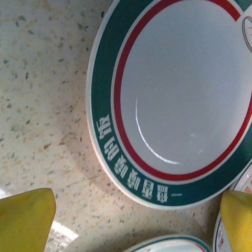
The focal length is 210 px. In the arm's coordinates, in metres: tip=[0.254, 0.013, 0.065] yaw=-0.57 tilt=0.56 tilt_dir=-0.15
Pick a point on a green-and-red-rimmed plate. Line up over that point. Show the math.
Green-and-red-rimmed plate: at (186, 94)
Going straight down, the gripper lands at: (108, 169)
Gap right in the image ≈ 0.074 m
Gap up in the image ≈ 0.039 m
Image right, in the arm's axes = (cos(yaw), sin(yaw)) = (cos(-0.57), sin(-0.57)) = (0.842, -0.540)
Image up, in the arm's axes = (-sin(yaw), cos(yaw)) = (0.540, 0.842)
Move = gap right · image right + gap up · image up = 0.074 · (0.842, -0.540) + 0.039 · (0.540, 0.842) = (0.083, -0.007) m
New position = tip + move = (0.254, 0.013) + (0.083, -0.007) = (0.337, 0.006) m
Length of the move = √(0.083² + (-0.007)²) = 0.083 m
Already lined up (within 0.02 m)? 0.083 ≥ 0.02, so no
